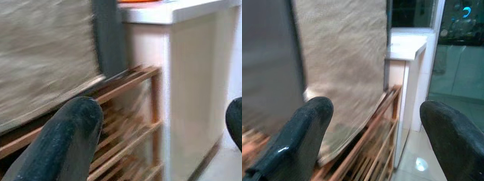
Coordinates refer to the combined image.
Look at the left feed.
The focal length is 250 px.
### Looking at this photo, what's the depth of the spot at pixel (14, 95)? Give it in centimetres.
Maybe 40.4 cm.

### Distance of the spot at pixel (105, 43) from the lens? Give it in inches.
Roughly 21.2 in.

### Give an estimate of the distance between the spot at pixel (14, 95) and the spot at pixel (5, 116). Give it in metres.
About 0.035 m apart.

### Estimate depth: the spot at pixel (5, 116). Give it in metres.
The spot at pixel (5, 116) sits about 0.400 m away.

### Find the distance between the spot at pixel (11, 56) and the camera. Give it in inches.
Looks like 15.3 in.

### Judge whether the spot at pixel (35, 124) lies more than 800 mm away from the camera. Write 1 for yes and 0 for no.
0

